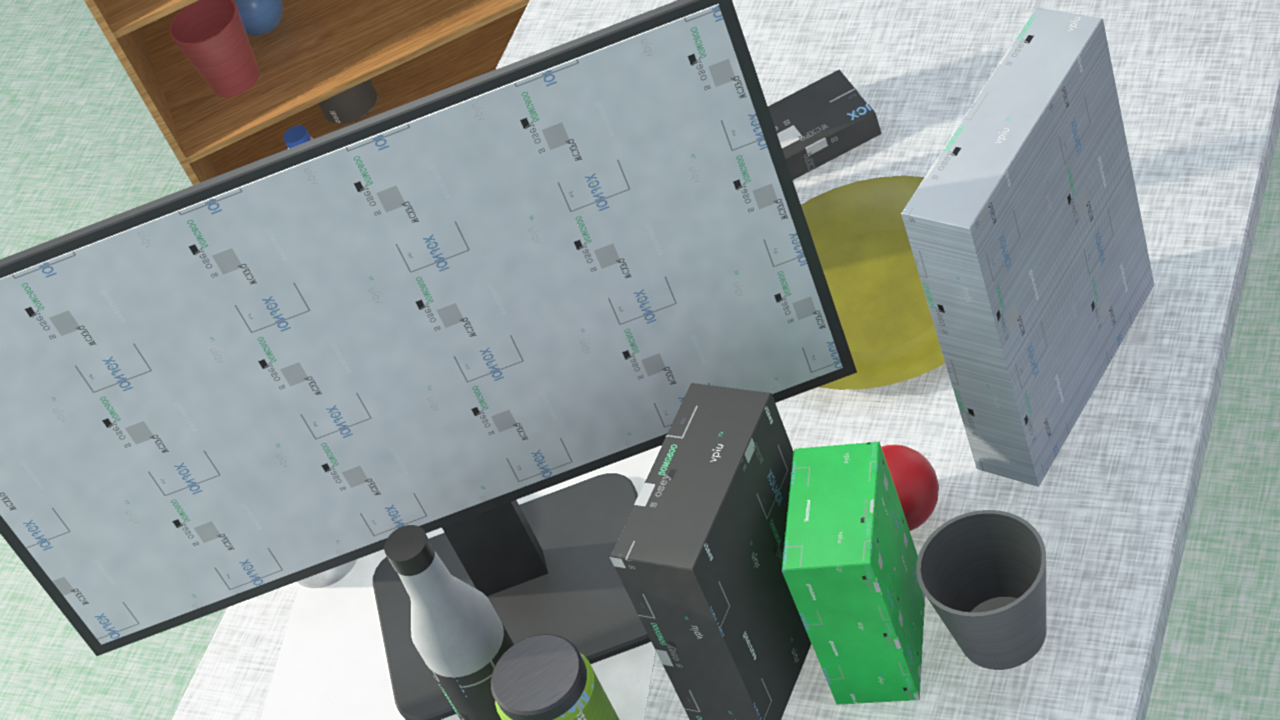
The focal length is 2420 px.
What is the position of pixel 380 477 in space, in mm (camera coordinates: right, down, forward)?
(-185, 84, 1726)

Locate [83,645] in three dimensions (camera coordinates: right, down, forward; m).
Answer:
(-0.666, 0.342, 2.899)

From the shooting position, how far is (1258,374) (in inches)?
104.91

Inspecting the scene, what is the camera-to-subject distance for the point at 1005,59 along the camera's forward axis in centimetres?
168.5

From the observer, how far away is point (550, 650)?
64.90 inches

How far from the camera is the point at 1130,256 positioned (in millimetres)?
1829

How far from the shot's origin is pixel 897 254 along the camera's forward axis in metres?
1.98

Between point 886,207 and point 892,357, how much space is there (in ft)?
0.54

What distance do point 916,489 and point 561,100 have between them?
1.390 feet

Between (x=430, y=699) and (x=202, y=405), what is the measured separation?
310mm

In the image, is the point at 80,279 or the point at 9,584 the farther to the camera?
the point at 9,584

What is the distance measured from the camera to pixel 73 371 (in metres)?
1.59

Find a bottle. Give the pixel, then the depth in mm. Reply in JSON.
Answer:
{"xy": [449, 625], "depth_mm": 1647}

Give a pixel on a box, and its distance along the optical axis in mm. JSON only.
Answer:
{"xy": [1032, 244], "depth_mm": 1676}

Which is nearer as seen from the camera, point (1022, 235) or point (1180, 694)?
point (1022, 235)

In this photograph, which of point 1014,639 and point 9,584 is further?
point 9,584

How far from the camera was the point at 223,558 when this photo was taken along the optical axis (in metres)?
1.75

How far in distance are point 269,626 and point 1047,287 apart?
2.188 ft

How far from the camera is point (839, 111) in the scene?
2.08 meters
